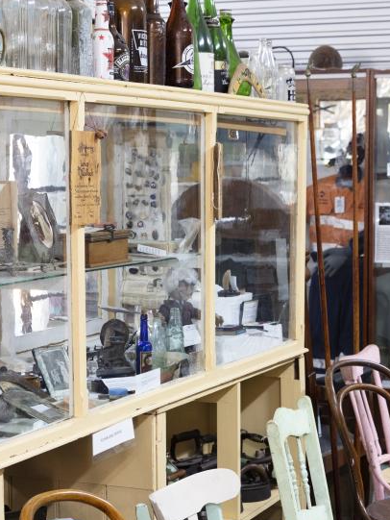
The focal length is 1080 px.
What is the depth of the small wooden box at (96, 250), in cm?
284.0
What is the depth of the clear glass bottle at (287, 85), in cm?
387.9
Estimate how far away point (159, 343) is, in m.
3.180
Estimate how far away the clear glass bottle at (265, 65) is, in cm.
374.8
